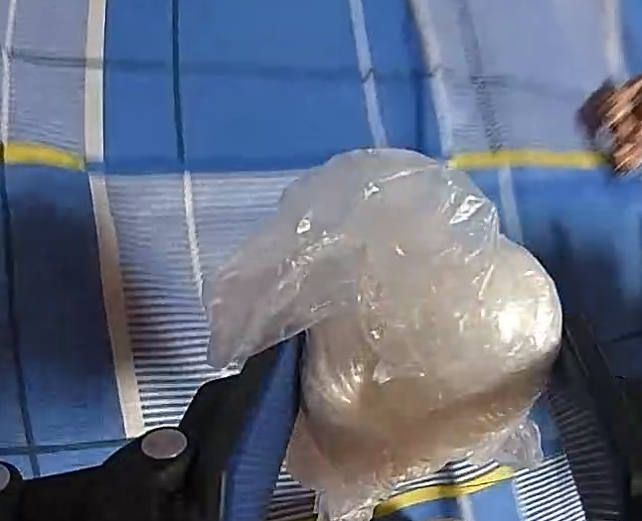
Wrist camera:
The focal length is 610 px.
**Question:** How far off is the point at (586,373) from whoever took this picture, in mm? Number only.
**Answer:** 93

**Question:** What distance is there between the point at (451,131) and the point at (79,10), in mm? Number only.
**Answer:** 195

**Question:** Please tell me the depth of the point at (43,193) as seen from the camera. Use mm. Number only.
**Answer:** 222

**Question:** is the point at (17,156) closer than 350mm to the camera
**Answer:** yes

